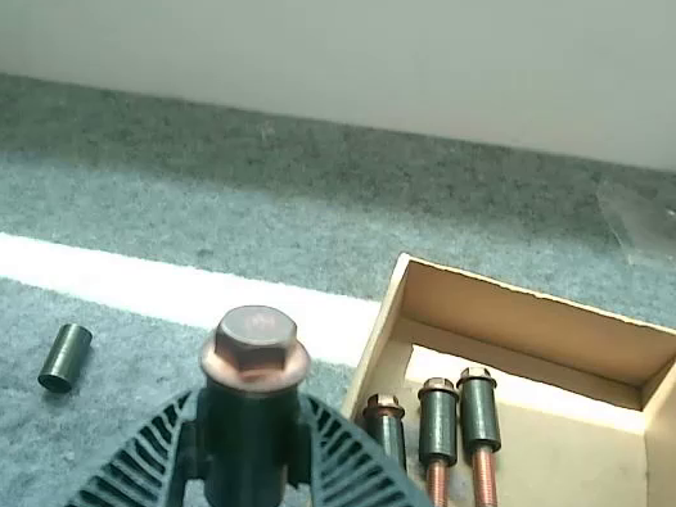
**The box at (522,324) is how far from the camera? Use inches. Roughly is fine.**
12in

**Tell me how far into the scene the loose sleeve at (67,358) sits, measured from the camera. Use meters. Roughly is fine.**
0.30m

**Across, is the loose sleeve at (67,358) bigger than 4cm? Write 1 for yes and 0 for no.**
0

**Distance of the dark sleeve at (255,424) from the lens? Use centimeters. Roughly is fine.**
11cm

